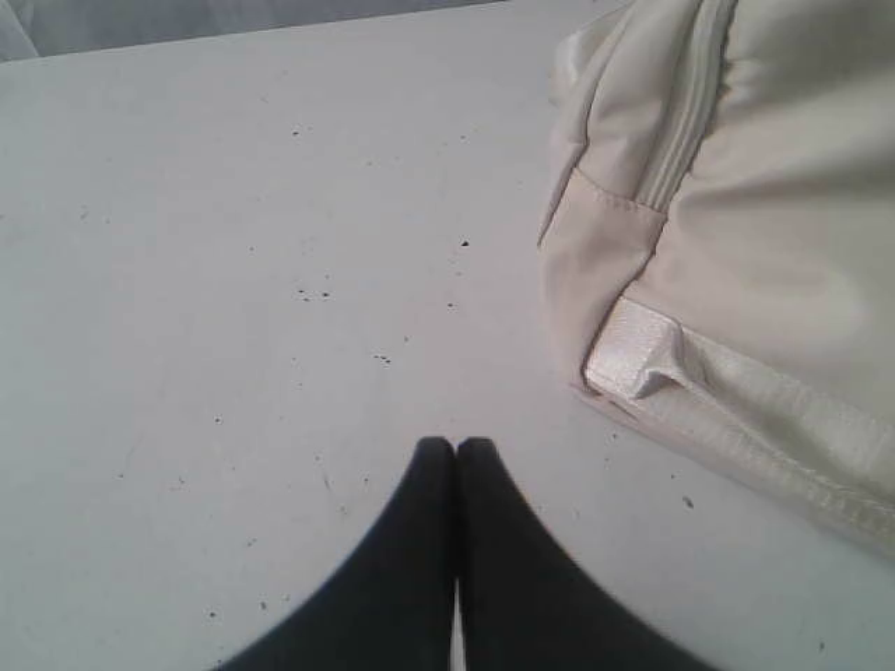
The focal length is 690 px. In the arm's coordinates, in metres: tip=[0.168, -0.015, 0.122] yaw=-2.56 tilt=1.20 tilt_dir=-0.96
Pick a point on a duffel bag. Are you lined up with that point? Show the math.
Duffel bag: pixel (727, 238)
Where the gripper would land if lowered straight down: below the picture
Error right in the picture ≈ 0.101 m
Error up in the picture ≈ 0.144 m
Picture right, in the arm's axes = (cos(yaw), sin(yaw)) = (cos(-2.56), sin(-2.56)) = (-0.836, -0.549)
Picture up, in the arm's axes = (-sin(yaw), cos(yaw)) = (0.549, -0.836)
Move = error right × picture right + error up × picture up = 0.101 × (-0.836, -0.549) + 0.144 × (0.549, -0.836) = (-0.005, -0.176) m
Goal = tip + move = (0.168, -0.015) + (-0.005, -0.176) = (0.163, -0.191) m
Distance to move = √((-0.005)² + (-0.176)²) = 0.176 m
Lined up (within 0.02 m)? 0.176 ≥ 0.02, so no
